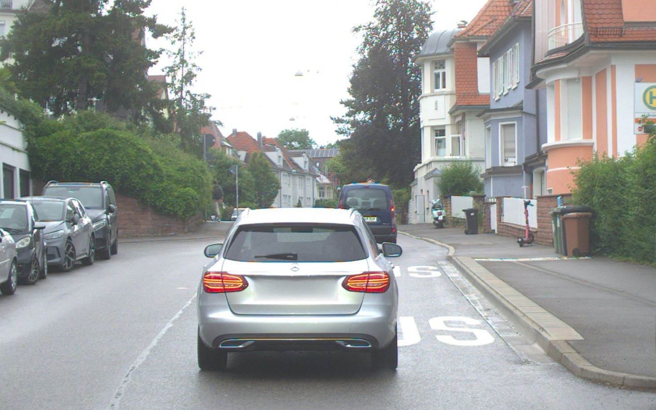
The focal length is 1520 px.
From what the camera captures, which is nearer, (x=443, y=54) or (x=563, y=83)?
(x=563, y=83)

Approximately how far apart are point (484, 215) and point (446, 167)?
60.7ft

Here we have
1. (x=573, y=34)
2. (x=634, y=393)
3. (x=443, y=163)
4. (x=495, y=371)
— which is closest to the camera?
(x=634, y=393)

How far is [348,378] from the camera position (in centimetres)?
1268

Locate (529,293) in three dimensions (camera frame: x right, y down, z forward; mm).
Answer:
(2837, 1237, 21402)

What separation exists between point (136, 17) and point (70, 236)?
3066 cm

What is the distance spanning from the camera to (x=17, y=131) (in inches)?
1947

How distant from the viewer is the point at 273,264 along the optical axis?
1239 cm

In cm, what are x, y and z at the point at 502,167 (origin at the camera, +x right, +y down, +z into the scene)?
(687, -146, 5985)

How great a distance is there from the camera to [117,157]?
175ft

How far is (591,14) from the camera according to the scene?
155 feet

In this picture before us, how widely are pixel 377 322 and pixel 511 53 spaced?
173 ft

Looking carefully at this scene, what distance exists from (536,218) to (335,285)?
111 feet

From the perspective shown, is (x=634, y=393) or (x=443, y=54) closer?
(x=634, y=393)

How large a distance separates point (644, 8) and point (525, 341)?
2744 centimetres

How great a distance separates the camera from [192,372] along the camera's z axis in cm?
1280

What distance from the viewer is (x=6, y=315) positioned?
20.3 metres

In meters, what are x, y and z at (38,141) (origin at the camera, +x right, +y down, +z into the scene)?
(-10.12, -2.20, 53.37)

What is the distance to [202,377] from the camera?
1263 centimetres

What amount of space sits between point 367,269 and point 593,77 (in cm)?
3374

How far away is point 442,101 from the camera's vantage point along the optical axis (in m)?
75.6

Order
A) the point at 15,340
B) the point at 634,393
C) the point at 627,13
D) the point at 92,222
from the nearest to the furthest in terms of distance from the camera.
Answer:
the point at 634,393
the point at 15,340
the point at 92,222
the point at 627,13
